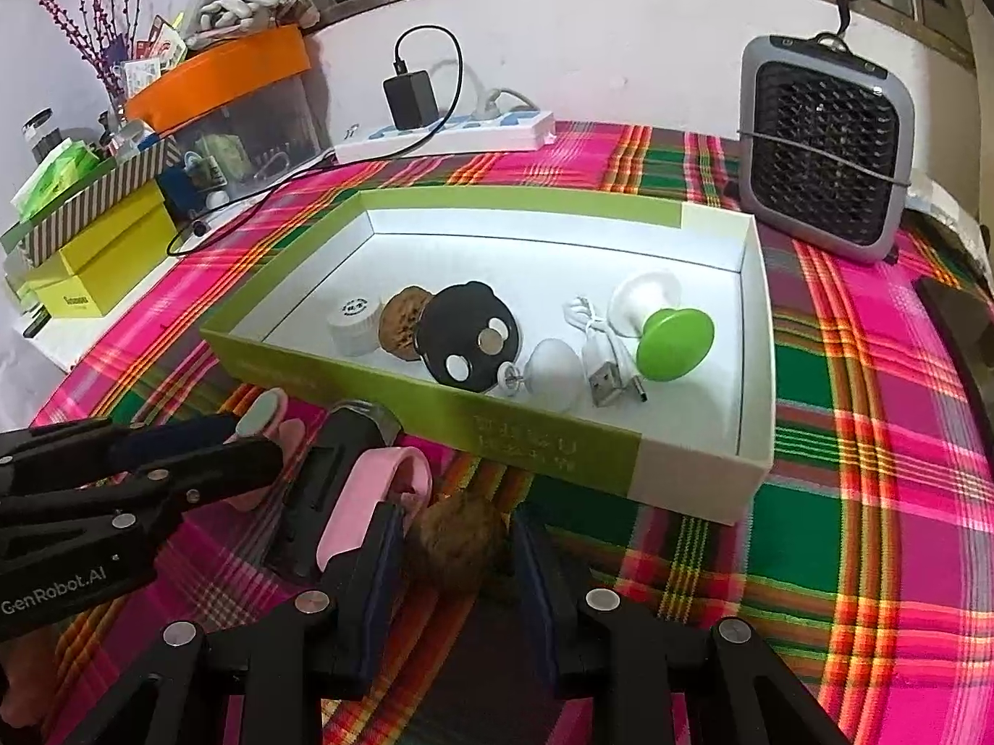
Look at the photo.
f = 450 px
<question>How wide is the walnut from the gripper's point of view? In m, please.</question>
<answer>0.024 m</answer>
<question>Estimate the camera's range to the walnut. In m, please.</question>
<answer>0.109 m</answer>
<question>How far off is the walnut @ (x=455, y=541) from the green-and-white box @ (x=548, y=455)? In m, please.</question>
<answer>0.041 m</answer>
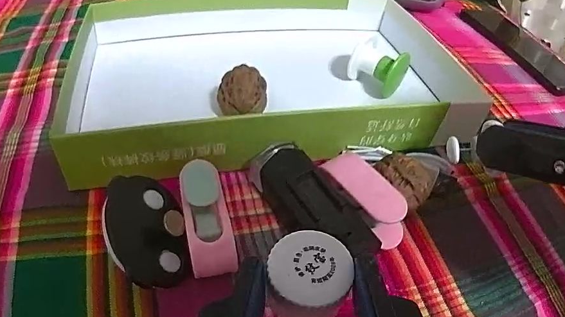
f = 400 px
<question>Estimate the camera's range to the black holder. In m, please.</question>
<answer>0.134 m</answer>
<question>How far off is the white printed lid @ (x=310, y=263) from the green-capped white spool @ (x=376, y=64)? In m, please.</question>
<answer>0.170 m</answer>
